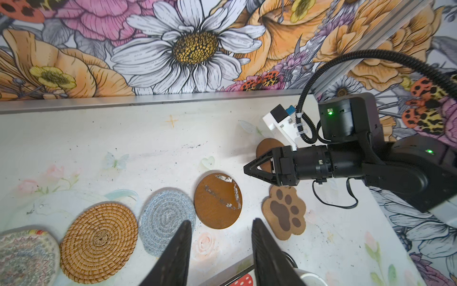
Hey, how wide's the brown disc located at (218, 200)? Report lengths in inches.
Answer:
4.3 in
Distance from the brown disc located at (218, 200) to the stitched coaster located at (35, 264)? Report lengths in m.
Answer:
0.290 m
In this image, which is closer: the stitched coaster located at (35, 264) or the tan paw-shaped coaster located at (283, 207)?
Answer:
The stitched coaster
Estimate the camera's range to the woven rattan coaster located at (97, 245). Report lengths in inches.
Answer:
10.4 in
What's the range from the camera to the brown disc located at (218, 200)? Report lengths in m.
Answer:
0.350 m
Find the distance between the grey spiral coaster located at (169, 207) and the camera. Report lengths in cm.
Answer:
31.8 cm
